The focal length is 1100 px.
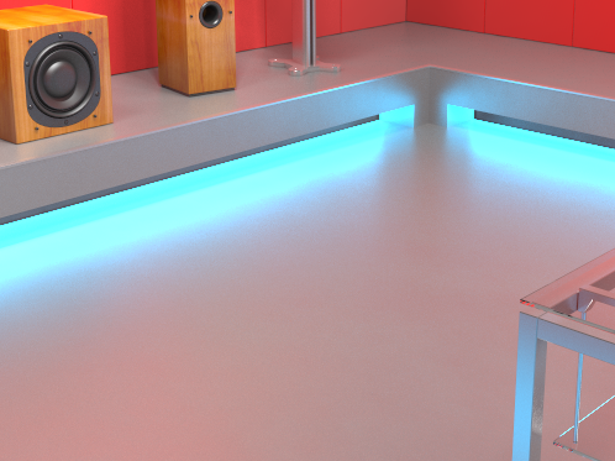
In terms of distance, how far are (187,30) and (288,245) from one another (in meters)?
1.06

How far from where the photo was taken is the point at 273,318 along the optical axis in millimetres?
2836

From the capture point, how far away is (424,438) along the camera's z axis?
7.49ft

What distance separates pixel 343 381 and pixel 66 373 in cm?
63

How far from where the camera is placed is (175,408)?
7.93 feet

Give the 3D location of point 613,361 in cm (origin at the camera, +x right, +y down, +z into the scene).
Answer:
(33, 14, 117)

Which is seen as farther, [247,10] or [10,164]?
[247,10]

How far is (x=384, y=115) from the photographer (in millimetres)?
4677

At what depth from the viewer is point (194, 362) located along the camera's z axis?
2.61 meters

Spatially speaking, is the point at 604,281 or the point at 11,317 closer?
the point at 604,281

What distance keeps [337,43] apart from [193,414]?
2.94 m

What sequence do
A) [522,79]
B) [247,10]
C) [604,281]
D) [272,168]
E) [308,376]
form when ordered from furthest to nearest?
[247,10], [522,79], [272,168], [308,376], [604,281]

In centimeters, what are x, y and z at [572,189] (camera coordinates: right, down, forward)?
(93, -14, 378)

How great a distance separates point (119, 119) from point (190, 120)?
0.25 meters

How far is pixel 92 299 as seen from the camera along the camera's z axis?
2961mm

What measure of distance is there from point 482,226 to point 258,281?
2.62ft

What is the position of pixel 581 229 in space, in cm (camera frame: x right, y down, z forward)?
(86, 0, 341)

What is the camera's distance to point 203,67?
4028 millimetres

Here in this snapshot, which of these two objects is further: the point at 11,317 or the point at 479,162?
the point at 479,162

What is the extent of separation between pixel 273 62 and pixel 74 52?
3.93 ft

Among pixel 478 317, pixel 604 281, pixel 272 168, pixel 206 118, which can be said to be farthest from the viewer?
pixel 272 168

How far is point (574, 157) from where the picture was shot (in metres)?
4.15

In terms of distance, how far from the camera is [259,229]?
11.3ft
